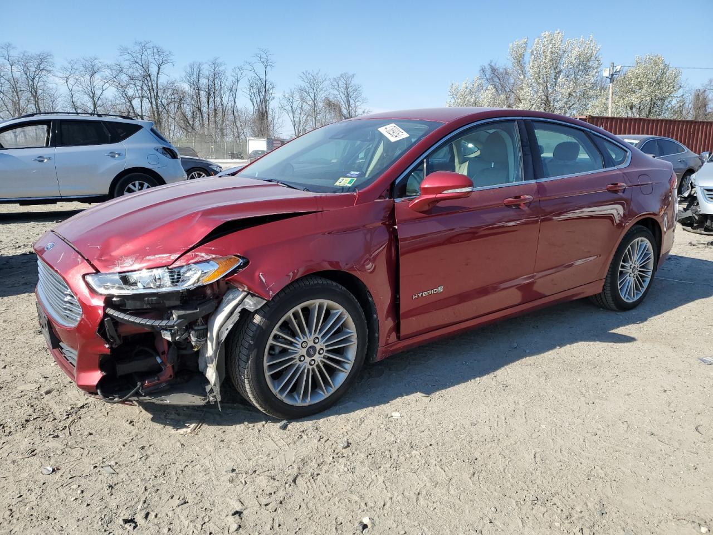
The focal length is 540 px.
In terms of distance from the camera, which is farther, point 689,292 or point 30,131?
point 30,131

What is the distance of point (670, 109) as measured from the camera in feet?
169

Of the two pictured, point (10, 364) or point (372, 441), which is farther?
point (10, 364)

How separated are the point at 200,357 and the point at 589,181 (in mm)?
3235

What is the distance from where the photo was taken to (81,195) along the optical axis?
9422 mm

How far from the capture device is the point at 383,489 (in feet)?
8.01

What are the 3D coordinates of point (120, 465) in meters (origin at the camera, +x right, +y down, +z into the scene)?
(-1.14, 0.95, 2.60)

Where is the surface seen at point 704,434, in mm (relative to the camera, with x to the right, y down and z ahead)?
(1891, 907, 2926)

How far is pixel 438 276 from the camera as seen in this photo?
3338 mm

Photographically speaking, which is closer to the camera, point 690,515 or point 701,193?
point 690,515

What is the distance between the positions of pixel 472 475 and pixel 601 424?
0.95m

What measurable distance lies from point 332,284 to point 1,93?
5432cm

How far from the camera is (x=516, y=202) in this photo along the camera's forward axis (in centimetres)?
371

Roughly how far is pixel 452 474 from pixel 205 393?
1275mm

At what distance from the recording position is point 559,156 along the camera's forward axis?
418 centimetres

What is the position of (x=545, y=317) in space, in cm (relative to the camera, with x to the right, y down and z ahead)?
(166, 44, 472)

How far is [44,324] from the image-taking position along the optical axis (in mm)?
3035

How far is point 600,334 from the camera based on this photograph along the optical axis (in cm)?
432

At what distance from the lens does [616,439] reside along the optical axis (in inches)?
113

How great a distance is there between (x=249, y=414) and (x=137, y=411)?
65 cm

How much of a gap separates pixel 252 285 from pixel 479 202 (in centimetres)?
167

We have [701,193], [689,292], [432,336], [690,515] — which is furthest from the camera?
[701,193]

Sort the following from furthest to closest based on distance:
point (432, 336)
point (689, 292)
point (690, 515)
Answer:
point (689, 292) → point (432, 336) → point (690, 515)
